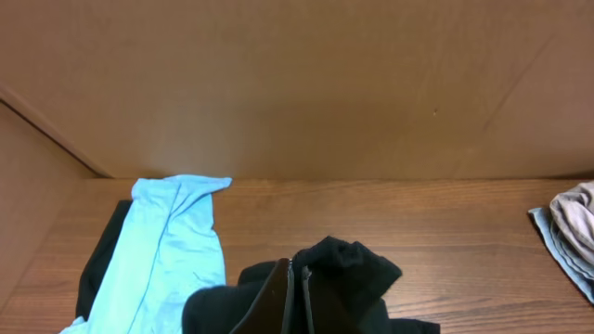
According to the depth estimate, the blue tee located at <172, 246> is 623 mm from the camera.
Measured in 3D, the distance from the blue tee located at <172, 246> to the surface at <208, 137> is 240 mm.
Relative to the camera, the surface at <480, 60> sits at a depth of 413 mm.
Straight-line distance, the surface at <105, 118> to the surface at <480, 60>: 625 mm.
